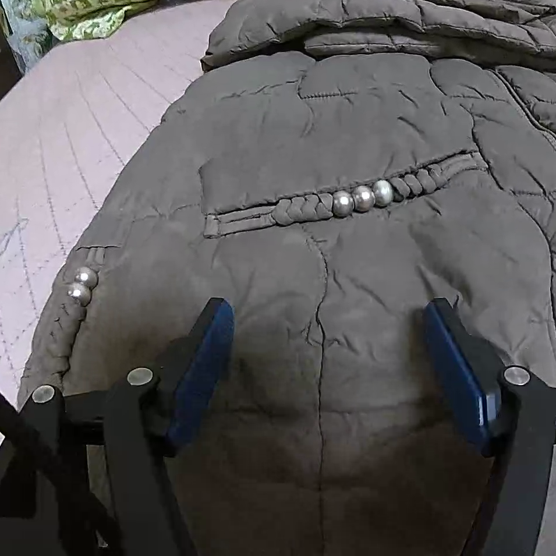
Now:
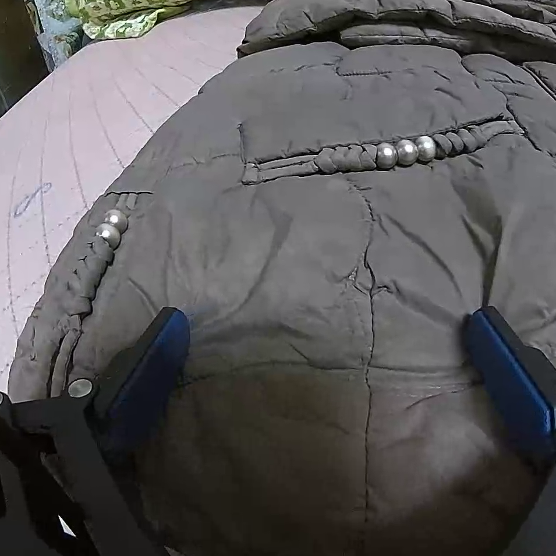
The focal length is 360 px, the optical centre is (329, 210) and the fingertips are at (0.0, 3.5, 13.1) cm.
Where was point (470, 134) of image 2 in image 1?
[429, 176]
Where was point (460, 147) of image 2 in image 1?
[418, 190]
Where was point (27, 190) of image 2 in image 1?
[5, 225]
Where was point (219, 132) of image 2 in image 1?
[182, 175]
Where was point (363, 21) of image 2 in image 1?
[328, 30]
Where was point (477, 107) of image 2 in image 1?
[439, 142]
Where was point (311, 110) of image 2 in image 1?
[270, 149]
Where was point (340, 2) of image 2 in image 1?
[304, 10]
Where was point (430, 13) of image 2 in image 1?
[398, 20]
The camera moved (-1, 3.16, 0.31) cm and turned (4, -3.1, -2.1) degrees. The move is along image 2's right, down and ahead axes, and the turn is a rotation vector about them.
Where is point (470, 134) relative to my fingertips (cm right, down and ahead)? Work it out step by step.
Match in image 1: (429, 176)
Lens distortion: too large to triangulate
Estimated depth ~ 15.5 cm
Right of the camera ~ 6.5 cm
Down from the camera ~ -3.5 cm
Offset = (right, down, depth) - fingertips = (6.5, -3.5, 15.5) - (0.0, 3.5, 13.1) = (6.5, -7.0, 2.4) cm
Would closing now pinch that exact spot? no
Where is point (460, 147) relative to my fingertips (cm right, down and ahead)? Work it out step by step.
Match in image 1: (418, 190)
Lens distortion: small
With the camera's turn undone = (418, 190) rotated by (-4, 3.1, 2.1) degrees = (439, 219)
Parallax in y = 219 - 147 = 72 px
Pixels from centre = 219 - 210 = 9 px
Depth = (focal length * move down - pixels from centre * move ahead) / parallax = (360 * 3.16 - 9 * 0.31) / 72 = (1137.6 - 2.79) / 72 = 1134.81 / 72 = 15.8 cm
Right of the camera ~ 6.1 cm
Down from the camera ~ -3.0 cm
Offset = (right, down, depth) - fingertips = (6.1, -3.0, 15.8) - (0.0, 3.5, 13.1) = (6.1, -6.5, 2.7) cm
Would closing now pinch that exact spot? no
